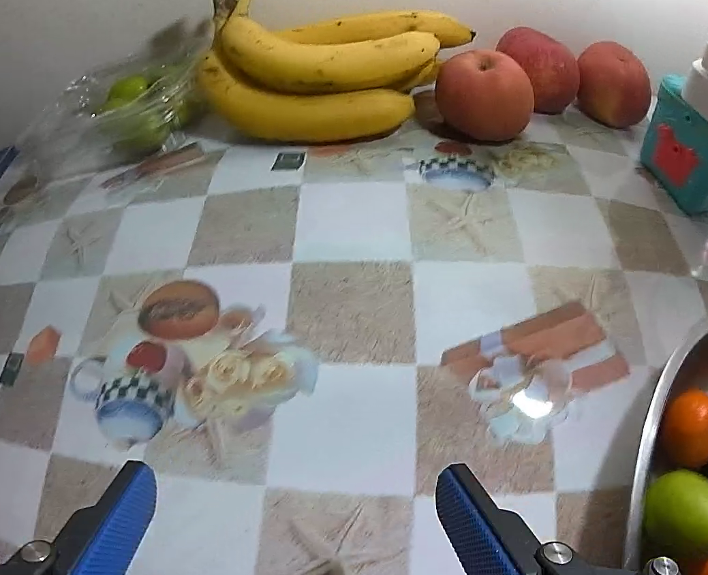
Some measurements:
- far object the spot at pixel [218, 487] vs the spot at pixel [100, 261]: spot at pixel [100, 261]
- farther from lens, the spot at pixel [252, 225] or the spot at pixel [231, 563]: spot at pixel [252, 225]
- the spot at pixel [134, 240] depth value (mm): 259
